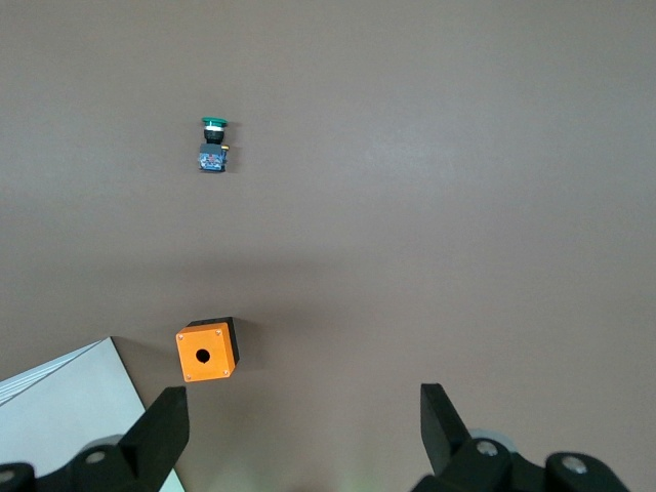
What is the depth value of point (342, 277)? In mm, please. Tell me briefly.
The range from the camera to point (342, 277) is 642 millimeters.
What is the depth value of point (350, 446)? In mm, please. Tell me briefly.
The range from the camera to point (350, 446) is 681 millimeters.
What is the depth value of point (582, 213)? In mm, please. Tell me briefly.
The range from the camera to point (582, 213) is 620 millimeters.
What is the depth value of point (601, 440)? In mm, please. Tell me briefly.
The range from the camera to point (601, 440) is 668 millimeters.
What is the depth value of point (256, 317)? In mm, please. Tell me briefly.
The range from the camera to point (256, 317) is 654 millimeters.
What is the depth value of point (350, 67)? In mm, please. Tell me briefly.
The range from the camera to point (350, 67) is 600 millimeters.
